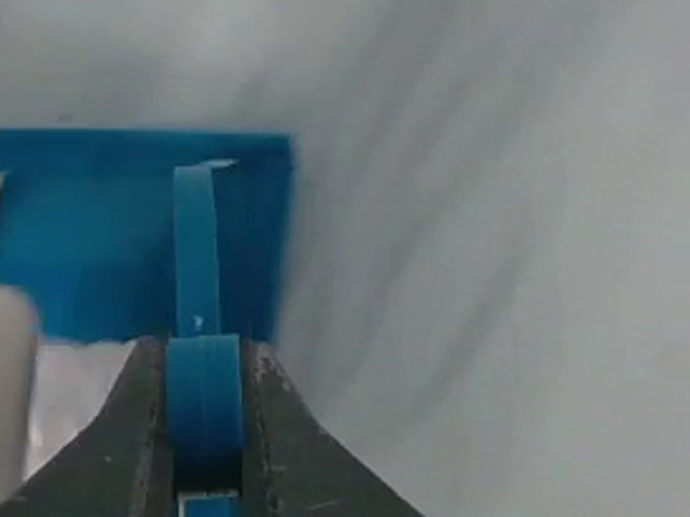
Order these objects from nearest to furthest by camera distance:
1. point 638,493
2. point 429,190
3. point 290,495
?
point 290,495, point 638,493, point 429,190

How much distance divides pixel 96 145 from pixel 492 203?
0.344ft

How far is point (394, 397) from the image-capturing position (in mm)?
252

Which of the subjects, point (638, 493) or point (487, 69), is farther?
point (487, 69)

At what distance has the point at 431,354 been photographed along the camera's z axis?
25.1 cm

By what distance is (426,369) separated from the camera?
0.823 ft

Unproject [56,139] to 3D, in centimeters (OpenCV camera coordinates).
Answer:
(-7.8, -3.2, 26.0)

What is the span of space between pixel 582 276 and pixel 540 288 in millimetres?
10

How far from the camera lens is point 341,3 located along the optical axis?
269 mm

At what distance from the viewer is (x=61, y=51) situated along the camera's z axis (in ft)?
0.946

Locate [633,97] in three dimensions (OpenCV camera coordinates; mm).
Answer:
(69, -39, 248)

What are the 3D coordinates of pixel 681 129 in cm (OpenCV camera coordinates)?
(7.9, -3.1, 24.5)

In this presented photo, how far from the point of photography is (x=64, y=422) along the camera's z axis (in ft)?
0.887

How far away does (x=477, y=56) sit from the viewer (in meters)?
0.258

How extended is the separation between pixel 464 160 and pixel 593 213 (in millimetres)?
34

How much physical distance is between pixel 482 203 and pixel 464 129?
0.77 inches

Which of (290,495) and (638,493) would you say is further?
(638,493)

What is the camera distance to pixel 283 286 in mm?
262

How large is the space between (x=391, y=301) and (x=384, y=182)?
3.1 cm

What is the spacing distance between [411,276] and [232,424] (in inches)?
5.91

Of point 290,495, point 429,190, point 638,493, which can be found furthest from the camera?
point 429,190

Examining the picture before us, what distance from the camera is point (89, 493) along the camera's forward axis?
8.7 centimetres

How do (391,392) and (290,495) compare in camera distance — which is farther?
(391,392)
